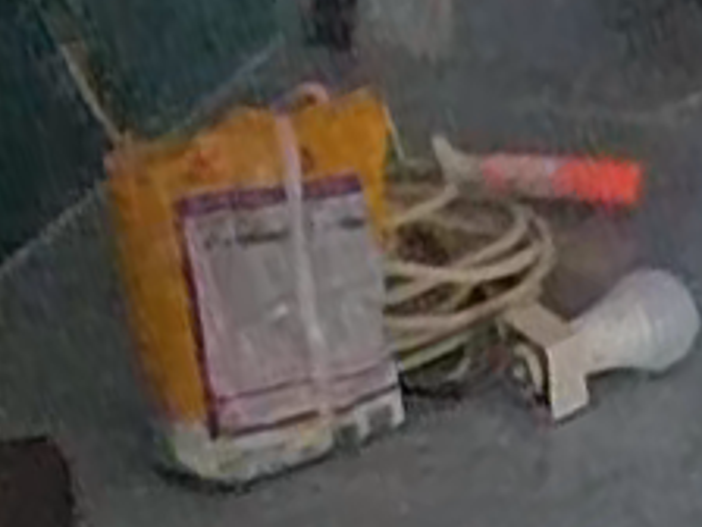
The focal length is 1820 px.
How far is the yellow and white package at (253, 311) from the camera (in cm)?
107.4
